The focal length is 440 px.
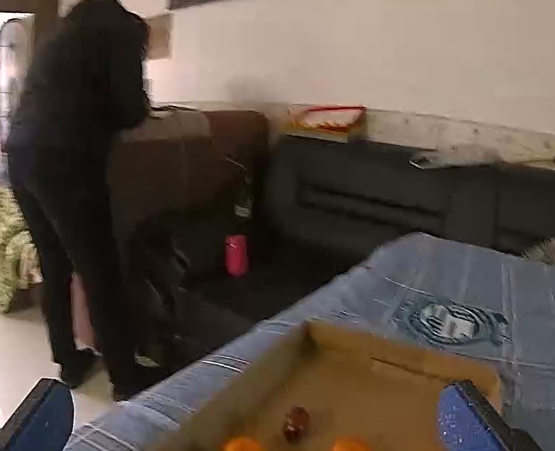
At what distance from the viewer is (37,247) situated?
1.27 metres

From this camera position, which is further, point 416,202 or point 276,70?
point 276,70

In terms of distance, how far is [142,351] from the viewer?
1.66 metres

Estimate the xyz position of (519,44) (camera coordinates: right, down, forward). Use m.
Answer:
(0.948, -0.720, 1.404)

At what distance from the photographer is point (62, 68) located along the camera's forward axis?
1.13m

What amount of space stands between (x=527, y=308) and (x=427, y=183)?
986 mm

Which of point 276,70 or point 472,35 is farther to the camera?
point 276,70

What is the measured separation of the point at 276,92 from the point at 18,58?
86.03 inches

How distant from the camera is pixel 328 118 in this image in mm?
1826

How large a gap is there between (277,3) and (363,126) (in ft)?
2.58

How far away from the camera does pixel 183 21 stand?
7.678 feet

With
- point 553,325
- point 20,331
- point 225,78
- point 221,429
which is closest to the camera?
point 221,429

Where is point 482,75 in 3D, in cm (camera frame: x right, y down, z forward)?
(81.8, -60.6, 152.2)

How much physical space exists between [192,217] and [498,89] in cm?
131.1

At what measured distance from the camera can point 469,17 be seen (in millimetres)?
1492

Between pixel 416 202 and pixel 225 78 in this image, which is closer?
pixel 416 202

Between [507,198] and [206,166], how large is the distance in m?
1.16

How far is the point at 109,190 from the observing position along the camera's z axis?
127.1cm

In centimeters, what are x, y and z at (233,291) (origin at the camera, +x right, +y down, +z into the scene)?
(-14.4, 21.2, 139.3)

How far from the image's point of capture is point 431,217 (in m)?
1.48

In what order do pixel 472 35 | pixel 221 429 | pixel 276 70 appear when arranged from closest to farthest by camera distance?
pixel 221 429 < pixel 472 35 < pixel 276 70

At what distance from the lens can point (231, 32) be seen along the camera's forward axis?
2.16 meters

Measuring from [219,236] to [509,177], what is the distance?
1.07 metres
